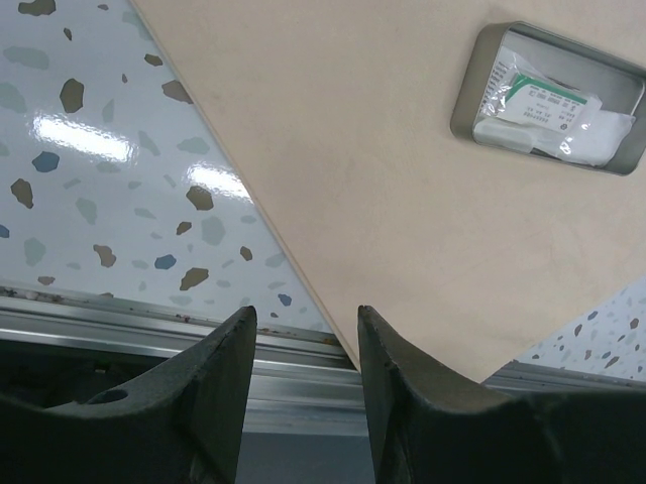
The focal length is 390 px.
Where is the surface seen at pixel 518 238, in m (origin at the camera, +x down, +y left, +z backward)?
(-0.007, -0.192, -0.399)

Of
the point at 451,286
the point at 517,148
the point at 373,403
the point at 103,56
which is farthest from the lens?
the point at 451,286

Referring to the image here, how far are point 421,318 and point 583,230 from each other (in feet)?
0.68

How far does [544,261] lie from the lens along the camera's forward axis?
425 millimetres

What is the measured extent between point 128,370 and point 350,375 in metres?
0.21

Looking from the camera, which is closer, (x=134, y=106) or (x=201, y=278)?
(x=134, y=106)

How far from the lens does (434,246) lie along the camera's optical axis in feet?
1.21

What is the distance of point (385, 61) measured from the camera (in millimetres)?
283

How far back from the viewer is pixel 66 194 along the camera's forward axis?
257 millimetres

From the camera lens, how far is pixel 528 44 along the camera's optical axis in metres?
0.31

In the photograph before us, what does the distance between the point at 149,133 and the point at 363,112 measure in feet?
0.50

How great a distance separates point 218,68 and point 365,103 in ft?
0.35

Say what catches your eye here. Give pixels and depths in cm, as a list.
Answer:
- tray (464,101): 30.7 cm

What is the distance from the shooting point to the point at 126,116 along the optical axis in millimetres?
249

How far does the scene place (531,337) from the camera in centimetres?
47.0

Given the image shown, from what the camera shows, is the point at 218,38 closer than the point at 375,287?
Yes

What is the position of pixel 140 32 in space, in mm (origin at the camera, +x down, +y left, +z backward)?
(-128, 113, -234)

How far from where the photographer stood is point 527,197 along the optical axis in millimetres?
380
